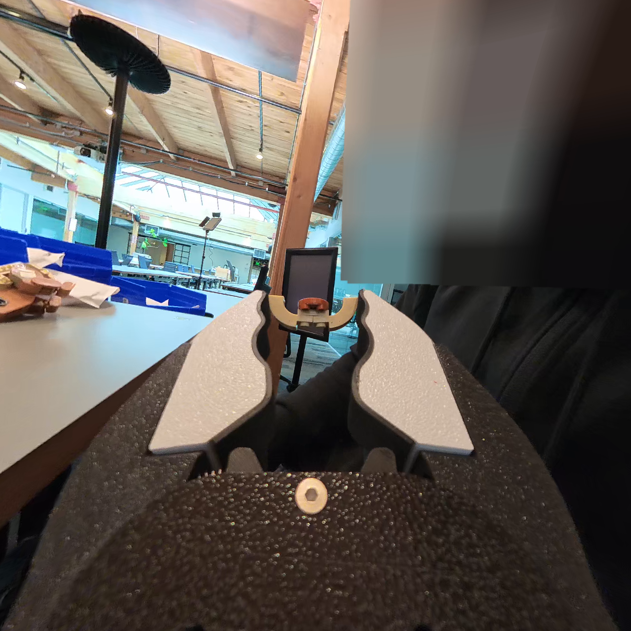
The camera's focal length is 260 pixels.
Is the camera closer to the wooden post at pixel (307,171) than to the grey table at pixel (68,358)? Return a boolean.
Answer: false
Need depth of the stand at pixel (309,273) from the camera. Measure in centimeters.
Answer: 92.9
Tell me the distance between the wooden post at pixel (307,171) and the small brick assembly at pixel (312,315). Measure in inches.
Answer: 73.4
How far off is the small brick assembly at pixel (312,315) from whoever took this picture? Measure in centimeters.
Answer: 13.5
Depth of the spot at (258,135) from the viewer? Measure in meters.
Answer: 4.602
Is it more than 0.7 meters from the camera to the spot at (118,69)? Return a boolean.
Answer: true
